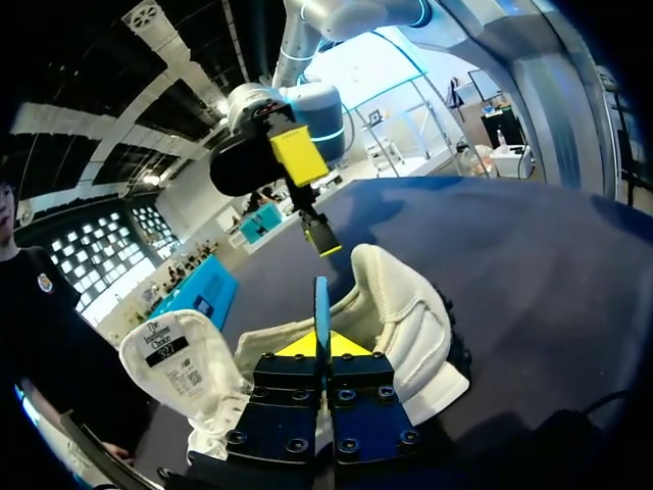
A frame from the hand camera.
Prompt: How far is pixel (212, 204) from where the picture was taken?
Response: Around 653.1 centimeters.

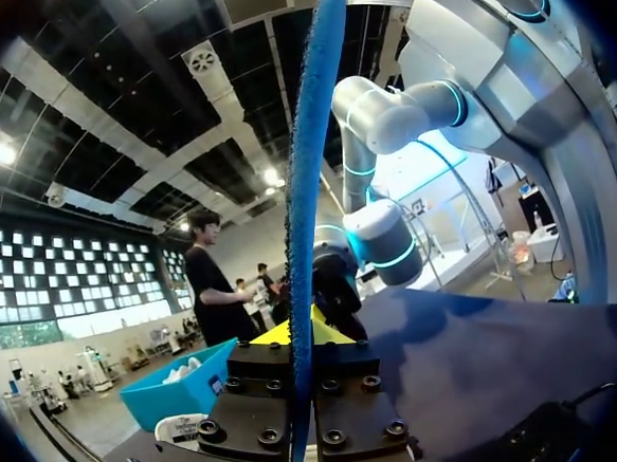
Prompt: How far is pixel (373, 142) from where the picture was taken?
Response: Around 38.8 centimeters.

